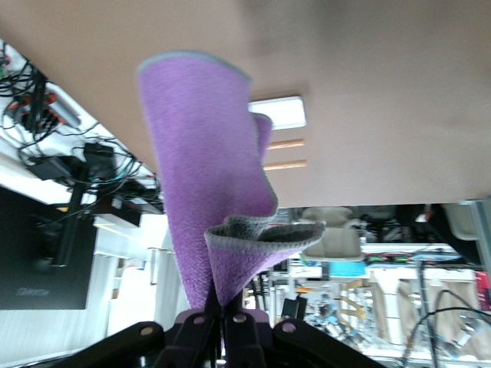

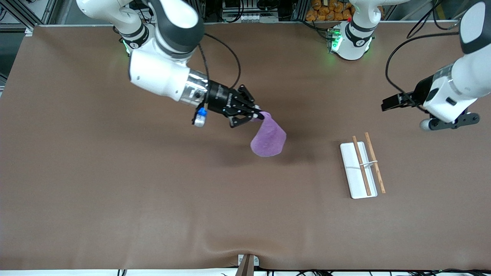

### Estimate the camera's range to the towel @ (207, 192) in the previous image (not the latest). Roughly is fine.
~165 millimetres

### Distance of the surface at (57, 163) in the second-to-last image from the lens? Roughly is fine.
~849 millimetres

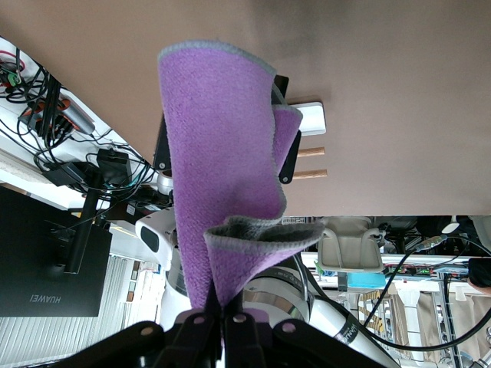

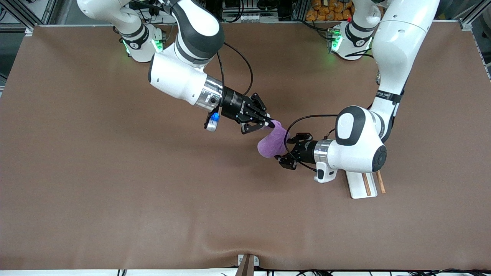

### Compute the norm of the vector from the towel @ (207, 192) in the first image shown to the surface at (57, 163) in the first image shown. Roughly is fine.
~866 millimetres

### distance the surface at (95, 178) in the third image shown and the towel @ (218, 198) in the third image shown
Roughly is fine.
~856 millimetres

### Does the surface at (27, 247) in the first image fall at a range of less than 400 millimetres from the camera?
no

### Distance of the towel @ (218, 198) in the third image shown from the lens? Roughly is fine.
~161 millimetres

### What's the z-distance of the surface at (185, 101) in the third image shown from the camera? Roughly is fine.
~161 millimetres

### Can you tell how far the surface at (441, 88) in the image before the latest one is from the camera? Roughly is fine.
~502 millimetres

